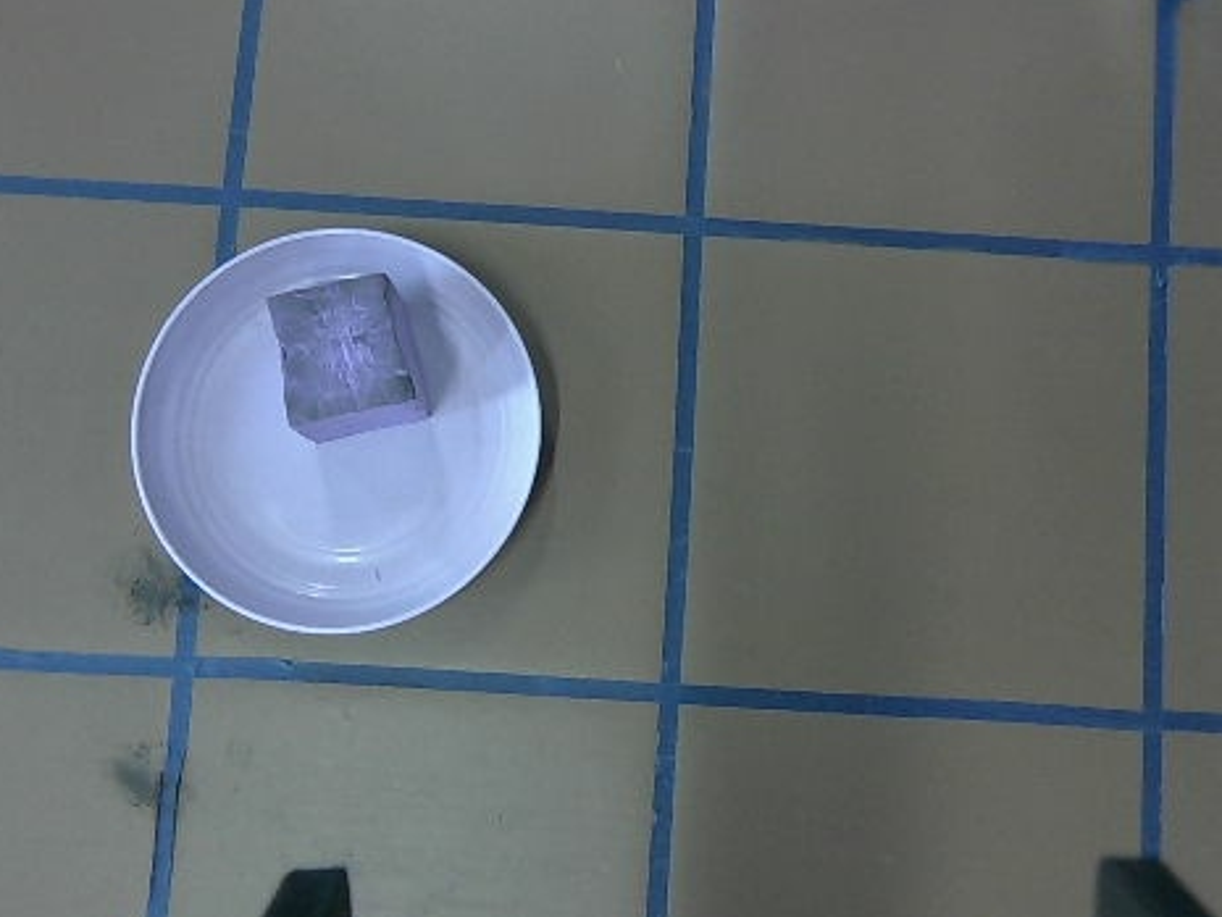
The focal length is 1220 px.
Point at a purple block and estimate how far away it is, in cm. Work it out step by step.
Position in the image: (345, 356)
Endpoints: (331, 282), (361, 432)
Span in pixels = √((361 − 331)² + (432 − 282)²) = 153 px
Actual span ≈ 7.2 cm
Distance from the camera = focal length × actual span ÷ span in pixels = 1220 × 7.2 ÷ 153 = 57.4 cm
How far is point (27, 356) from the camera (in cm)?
62.2
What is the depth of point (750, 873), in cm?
59.4
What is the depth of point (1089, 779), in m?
0.601
